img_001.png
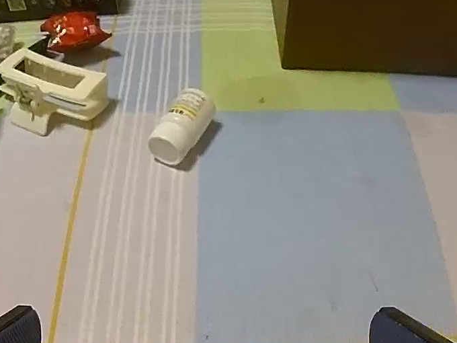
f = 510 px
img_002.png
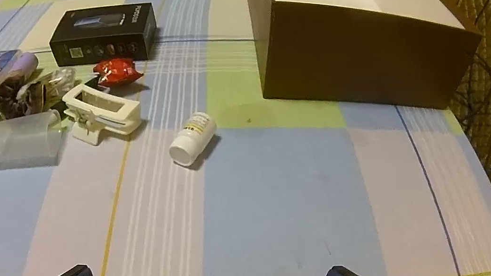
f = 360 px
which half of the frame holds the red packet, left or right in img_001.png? left
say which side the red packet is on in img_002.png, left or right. left
